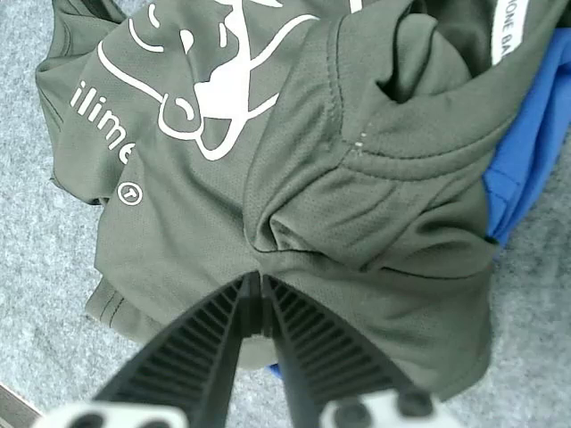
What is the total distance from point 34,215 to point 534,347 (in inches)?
11.72

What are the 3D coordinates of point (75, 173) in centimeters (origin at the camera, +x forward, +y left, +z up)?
(22.2, 11.4, 2.3)

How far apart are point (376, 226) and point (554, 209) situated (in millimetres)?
100

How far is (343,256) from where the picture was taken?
0.402 ft

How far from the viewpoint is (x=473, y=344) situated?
0.496 ft

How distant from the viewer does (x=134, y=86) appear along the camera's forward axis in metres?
0.20

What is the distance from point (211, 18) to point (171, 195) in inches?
3.01

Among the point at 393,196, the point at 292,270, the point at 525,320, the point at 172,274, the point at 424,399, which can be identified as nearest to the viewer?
the point at 424,399

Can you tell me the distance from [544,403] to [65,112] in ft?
0.89

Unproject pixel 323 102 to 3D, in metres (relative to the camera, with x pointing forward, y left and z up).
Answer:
(0.133, -0.013, 0.037)

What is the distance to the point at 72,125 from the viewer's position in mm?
220

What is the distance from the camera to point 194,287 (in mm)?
197

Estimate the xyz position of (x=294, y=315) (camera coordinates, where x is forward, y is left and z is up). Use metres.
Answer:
(0.109, -0.003, -0.027)

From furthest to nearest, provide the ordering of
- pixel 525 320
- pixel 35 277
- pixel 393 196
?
pixel 35 277 > pixel 525 320 > pixel 393 196

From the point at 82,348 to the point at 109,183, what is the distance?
0.12 m

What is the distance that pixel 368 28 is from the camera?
0.418 ft

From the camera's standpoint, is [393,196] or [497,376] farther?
[497,376]

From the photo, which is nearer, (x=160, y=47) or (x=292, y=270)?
(x=292, y=270)

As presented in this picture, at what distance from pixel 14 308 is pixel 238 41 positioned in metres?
0.24

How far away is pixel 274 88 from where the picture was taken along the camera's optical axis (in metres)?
0.15

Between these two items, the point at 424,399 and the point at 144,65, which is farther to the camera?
the point at 144,65

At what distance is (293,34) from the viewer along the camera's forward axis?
14.6cm

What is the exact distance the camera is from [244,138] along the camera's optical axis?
161 millimetres
